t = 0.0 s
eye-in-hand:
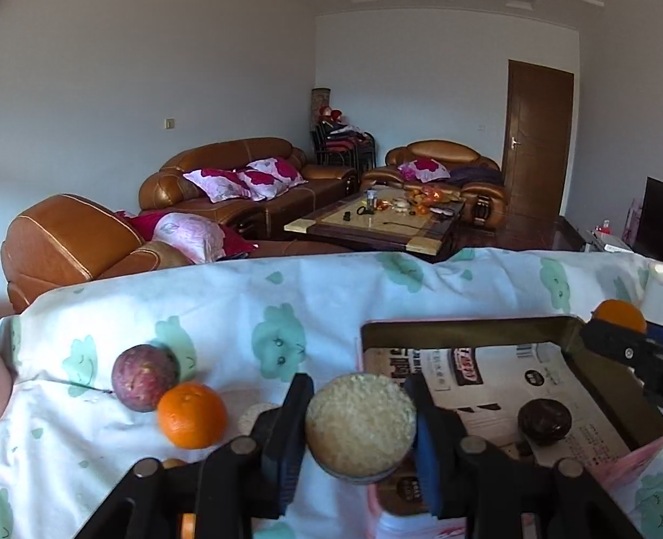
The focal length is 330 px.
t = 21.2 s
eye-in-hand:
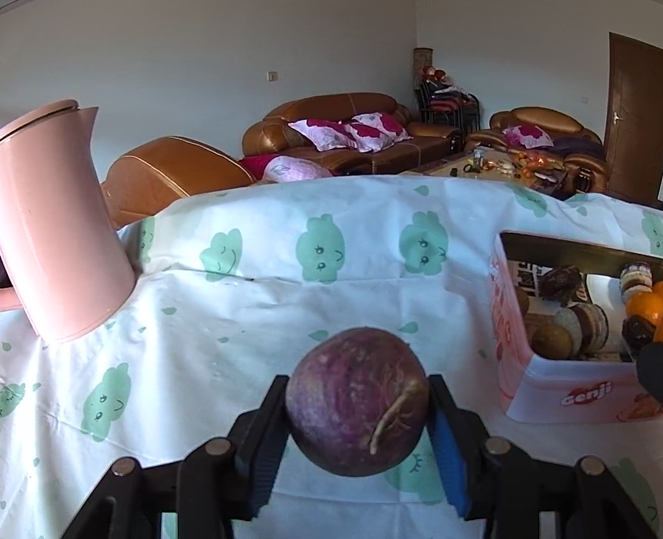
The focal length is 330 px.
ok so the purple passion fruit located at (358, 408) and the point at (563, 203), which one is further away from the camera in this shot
The point at (563, 203)
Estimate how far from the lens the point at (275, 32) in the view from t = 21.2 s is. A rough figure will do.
About 2.3 metres
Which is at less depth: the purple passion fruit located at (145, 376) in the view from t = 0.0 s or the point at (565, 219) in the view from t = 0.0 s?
The purple passion fruit located at (145, 376) in the view from t = 0.0 s
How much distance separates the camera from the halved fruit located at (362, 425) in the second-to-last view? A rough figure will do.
About 0.1 metres
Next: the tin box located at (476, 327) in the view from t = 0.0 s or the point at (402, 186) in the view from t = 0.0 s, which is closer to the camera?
The tin box located at (476, 327) in the view from t = 0.0 s
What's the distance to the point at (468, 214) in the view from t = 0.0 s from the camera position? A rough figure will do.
About 3.1 metres
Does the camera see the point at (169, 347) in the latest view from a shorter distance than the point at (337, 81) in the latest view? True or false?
True
